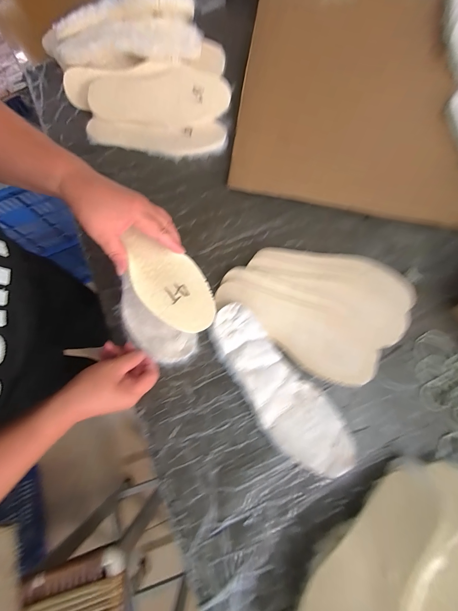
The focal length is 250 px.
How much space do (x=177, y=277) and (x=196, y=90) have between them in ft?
1.241

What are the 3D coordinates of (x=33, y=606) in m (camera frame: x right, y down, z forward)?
(-0.347, 0.534, 0.452)

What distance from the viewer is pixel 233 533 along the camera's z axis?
0.327 meters

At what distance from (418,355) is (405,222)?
0.763ft

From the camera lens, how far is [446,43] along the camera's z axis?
50.0 cm

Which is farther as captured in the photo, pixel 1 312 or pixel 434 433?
pixel 434 433

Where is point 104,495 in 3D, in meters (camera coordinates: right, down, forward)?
(-0.462, 0.704, 0.944)

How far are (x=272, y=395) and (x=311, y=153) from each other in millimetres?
458

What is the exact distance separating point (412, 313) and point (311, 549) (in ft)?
1.170

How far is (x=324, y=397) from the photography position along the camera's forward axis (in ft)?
1.184

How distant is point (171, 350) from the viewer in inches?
14.56

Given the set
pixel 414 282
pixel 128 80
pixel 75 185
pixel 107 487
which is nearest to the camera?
pixel 75 185

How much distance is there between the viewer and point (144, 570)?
2.898ft

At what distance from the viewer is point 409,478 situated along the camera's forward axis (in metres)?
0.326

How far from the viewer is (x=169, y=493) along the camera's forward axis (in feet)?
1.114

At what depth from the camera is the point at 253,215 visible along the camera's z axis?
45.6cm

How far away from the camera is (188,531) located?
12.80 inches

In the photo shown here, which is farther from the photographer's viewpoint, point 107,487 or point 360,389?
point 107,487

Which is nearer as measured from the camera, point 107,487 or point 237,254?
point 237,254

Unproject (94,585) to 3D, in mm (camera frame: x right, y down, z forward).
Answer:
(-245, 509, 464)

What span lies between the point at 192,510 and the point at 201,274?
31.5 cm

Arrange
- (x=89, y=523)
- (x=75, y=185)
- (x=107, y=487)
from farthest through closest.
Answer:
1. (x=107, y=487)
2. (x=89, y=523)
3. (x=75, y=185)

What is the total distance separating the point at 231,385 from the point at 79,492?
1009 mm
